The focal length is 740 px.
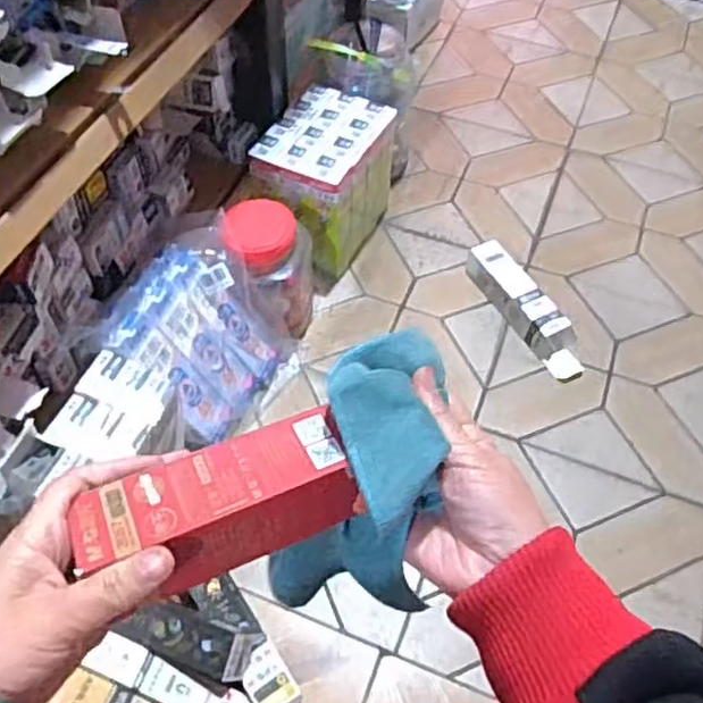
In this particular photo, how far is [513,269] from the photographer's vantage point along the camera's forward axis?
1015 mm

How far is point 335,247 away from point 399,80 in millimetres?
273

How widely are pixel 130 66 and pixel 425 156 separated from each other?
1.980 ft

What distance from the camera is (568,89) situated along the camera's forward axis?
1.32 metres

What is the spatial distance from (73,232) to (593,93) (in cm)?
96.2

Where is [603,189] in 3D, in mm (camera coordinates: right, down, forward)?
(401, -259, 1169)

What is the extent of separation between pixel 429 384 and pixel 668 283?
788 mm

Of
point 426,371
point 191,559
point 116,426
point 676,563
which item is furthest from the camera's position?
point 676,563

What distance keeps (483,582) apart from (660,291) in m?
0.82

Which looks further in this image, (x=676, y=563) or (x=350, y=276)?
(x=350, y=276)

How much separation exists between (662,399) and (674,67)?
743 mm

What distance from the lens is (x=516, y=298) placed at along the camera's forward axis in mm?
995

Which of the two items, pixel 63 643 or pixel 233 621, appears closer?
pixel 63 643

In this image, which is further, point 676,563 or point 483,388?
point 483,388

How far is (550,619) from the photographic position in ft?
1.11

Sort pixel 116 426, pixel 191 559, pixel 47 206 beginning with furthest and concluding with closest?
1. pixel 116 426
2. pixel 47 206
3. pixel 191 559

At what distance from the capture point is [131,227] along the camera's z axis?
0.87 metres

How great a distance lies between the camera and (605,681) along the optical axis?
0.33 m

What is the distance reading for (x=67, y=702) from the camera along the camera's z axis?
698 millimetres

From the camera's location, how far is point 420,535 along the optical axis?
39.5 cm

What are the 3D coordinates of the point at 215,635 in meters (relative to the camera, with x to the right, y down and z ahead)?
(-0.129, 0.268, 0.702)

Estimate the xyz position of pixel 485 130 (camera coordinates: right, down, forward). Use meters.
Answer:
(0.229, -0.378, 1.247)

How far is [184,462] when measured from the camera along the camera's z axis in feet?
1.24
